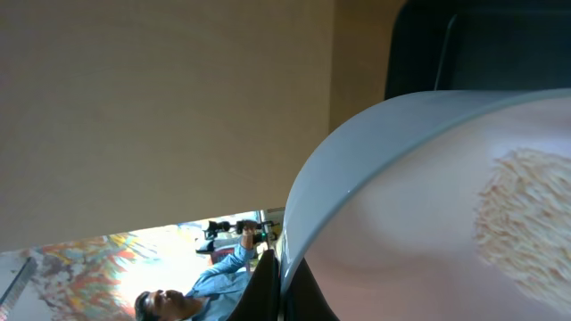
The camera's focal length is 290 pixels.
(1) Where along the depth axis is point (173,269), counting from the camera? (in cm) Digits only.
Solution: 274.9
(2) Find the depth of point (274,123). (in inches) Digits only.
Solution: 19.3
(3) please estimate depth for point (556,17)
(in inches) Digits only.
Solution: 5.9
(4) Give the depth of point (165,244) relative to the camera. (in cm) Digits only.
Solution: 269.1
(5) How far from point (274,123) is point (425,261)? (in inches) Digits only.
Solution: 14.7
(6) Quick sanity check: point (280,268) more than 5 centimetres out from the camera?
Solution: Yep.
